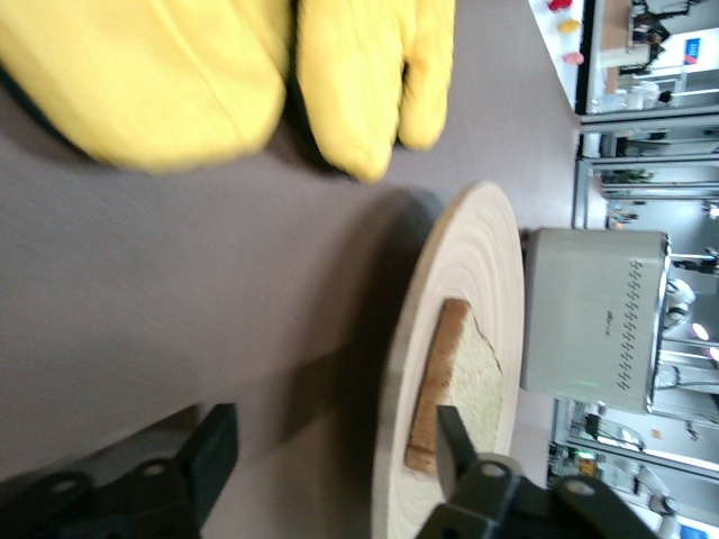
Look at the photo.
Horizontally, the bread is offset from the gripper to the right.
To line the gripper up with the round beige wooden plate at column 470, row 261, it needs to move 80 mm right.
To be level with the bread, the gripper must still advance 88 mm.
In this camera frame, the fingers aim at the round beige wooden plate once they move up.
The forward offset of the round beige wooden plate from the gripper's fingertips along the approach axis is 125 mm.
